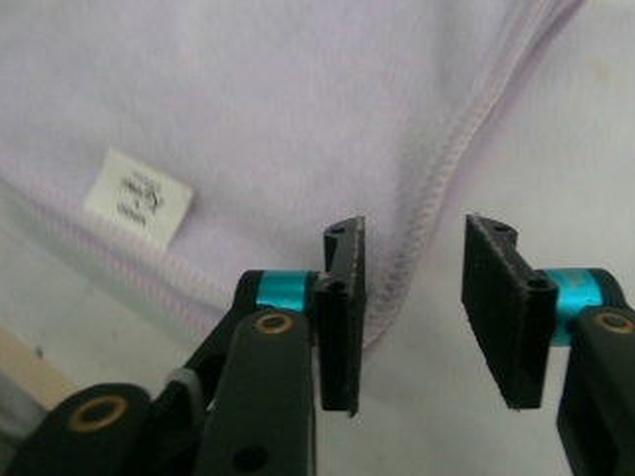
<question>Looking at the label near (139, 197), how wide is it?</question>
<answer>around 3 centimeters</answer>
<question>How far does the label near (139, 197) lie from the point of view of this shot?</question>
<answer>around 17 centimeters</answer>
